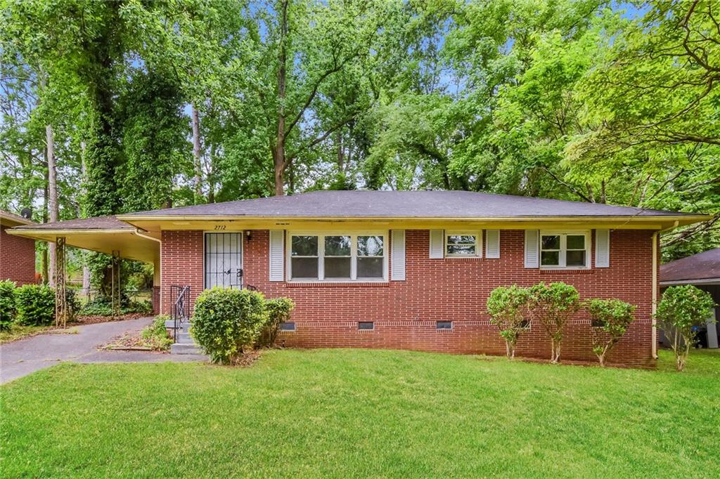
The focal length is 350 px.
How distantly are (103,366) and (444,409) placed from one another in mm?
5559

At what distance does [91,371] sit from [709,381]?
10.7 metres

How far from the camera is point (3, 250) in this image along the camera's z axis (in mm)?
12641

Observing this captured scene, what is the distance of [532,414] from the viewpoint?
4.54 m

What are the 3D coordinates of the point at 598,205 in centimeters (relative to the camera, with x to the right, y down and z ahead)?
(644, -92, 932)

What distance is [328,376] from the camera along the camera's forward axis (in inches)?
217

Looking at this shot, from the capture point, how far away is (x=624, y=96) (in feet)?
23.3

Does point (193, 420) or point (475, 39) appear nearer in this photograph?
point (193, 420)

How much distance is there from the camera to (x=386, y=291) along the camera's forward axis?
27.3 ft

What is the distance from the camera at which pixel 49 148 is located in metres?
20.0

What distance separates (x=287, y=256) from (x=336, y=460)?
17.8ft

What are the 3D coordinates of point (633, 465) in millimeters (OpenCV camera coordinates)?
(2837, 2342, 3580)

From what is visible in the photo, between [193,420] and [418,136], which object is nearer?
[193,420]

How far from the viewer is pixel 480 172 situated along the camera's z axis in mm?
16062

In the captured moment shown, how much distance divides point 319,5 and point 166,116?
31.3ft

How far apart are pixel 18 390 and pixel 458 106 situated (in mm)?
16831

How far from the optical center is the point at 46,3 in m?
11.0

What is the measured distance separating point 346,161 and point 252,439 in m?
19.9

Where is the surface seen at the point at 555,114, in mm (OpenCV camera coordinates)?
(7648, -4919, 13547)

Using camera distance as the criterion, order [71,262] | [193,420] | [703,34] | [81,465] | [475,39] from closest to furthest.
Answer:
[81,465], [193,420], [703,34], [475,39], [71,262]

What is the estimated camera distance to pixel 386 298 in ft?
27.2

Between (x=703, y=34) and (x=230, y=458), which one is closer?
(x=230, y=458)

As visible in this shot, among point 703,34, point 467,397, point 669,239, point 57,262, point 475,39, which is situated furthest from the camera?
point 475,39
